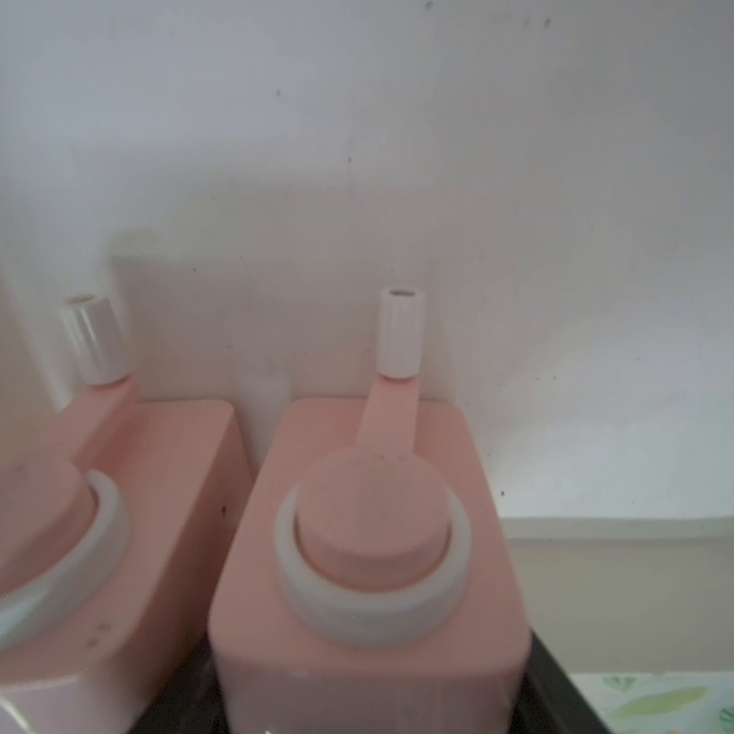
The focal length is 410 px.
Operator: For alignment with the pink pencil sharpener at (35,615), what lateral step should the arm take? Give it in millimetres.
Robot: left by 57
